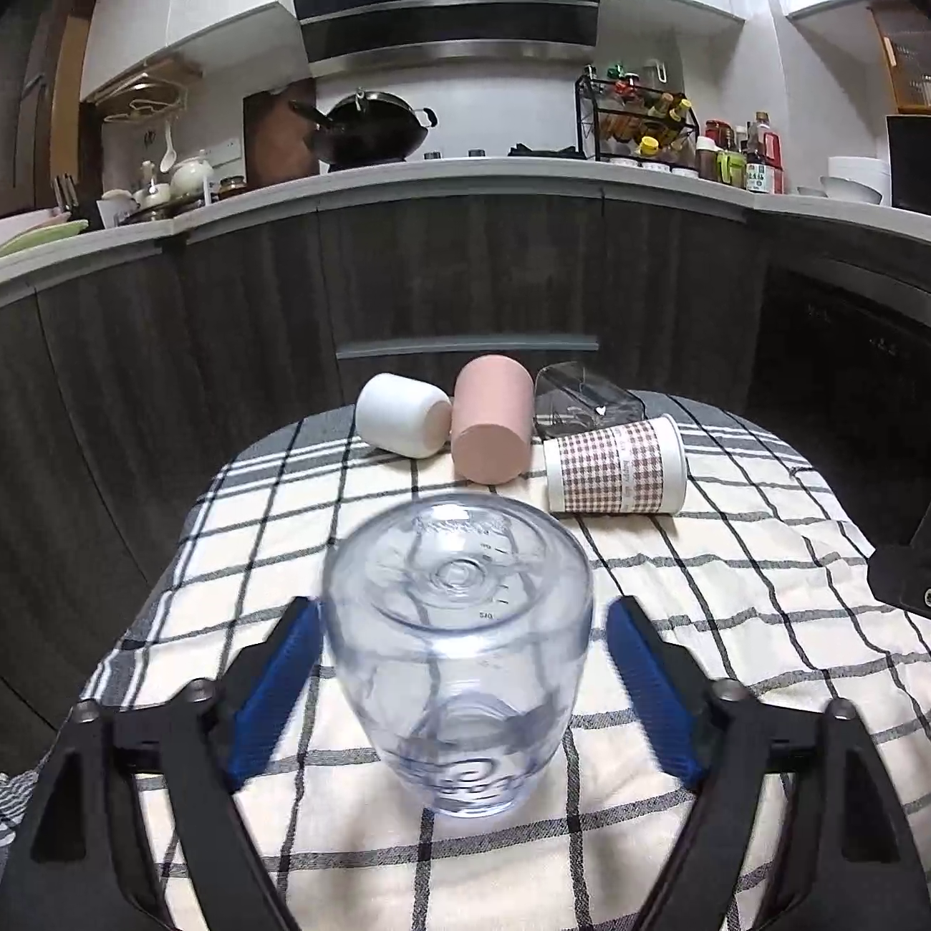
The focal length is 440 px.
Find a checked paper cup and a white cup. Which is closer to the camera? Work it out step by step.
Checked paper cup: pixel (616, 465), depth ~ 27.4 cm
White cup: pixel (399, 414), depth ~ 35.4 cm
Compare the depths: 27.4 < 35.4
Answer: checked paper cup
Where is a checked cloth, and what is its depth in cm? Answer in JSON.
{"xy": [719, 644], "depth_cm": 20.5}
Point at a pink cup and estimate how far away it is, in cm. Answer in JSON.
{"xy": [493, 425], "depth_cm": 31.3}
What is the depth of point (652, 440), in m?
0.271
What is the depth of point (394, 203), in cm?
75.1
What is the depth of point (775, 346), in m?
0.767
